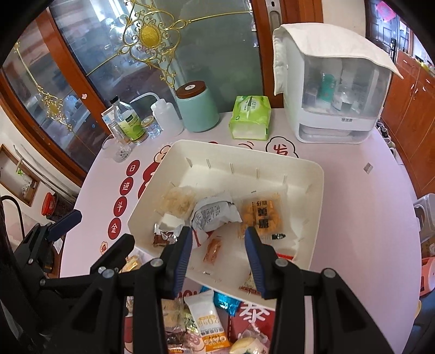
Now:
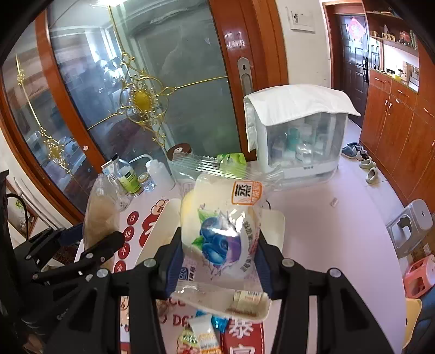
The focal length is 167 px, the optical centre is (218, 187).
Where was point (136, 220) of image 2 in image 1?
[136, 170]
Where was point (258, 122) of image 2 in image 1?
[294, 53]
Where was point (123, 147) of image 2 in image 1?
[126, 90]
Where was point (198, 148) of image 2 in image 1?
[213, 89]
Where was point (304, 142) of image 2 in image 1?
[344, 89]
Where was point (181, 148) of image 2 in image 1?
[193, 86]
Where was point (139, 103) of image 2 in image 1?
[145, 39]
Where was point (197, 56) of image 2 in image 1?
out of view
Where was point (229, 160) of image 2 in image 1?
[250, 102]
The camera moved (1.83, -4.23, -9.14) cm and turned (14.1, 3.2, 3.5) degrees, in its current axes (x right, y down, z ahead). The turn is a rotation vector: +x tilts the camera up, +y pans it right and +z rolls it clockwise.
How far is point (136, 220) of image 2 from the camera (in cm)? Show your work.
Match in image 1: (136, 170)
Lens distortion: too large to triangulate
Estimated depth ≈ 55.1 cm
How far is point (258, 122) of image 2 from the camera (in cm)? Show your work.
Match in image 1: (294, 53)
Lens distortion: too large to triangulate
Estimated depth ≈ 37.7 cm
